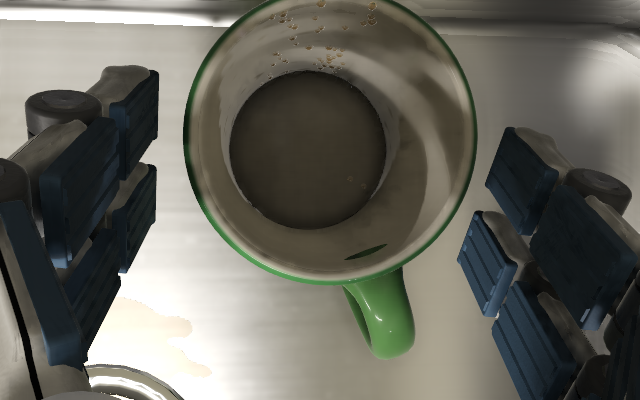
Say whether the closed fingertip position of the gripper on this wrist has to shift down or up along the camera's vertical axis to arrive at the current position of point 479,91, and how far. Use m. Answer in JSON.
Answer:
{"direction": "up", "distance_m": 0.047}

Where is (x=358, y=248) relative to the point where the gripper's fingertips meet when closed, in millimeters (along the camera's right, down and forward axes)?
(11, 17, 24)

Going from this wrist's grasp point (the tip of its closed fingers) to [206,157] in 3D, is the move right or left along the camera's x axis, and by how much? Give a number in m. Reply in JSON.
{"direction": "left", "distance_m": 0.034}

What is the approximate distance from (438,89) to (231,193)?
8.0cm

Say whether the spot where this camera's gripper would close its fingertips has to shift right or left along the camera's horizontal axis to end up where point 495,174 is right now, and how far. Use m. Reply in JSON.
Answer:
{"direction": "right", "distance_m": 0.049}

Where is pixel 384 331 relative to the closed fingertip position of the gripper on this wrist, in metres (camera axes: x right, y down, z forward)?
(0.018, 0.041, 0.010)

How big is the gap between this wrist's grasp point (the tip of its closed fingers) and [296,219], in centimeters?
8.5

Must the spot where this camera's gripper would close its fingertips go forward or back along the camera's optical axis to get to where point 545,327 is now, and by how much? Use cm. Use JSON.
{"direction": "back", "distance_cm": 2.7}

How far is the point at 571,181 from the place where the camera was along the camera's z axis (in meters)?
0.125

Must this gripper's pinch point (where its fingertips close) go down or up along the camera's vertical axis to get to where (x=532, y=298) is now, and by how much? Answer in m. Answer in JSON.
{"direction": "down", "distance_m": 0.026}

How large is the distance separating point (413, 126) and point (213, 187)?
0.078m

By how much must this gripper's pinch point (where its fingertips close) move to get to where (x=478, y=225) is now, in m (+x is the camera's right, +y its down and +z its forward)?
(0.046, 0.010, 0.013)

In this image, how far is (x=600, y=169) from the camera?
252mm

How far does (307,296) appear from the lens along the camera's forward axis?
24.2 cm

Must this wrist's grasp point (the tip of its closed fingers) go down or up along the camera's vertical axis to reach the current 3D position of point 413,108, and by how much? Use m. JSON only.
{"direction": "up", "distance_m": 0.030}

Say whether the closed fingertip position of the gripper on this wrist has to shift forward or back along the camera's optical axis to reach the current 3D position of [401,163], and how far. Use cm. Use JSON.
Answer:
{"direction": "forward", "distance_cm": 6.0}

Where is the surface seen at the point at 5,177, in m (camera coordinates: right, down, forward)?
(-0.049, -0.004, 0.084)

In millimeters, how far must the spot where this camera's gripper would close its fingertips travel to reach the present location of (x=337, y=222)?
86

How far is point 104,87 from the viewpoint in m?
0.124

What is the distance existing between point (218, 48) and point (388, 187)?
0.330ft
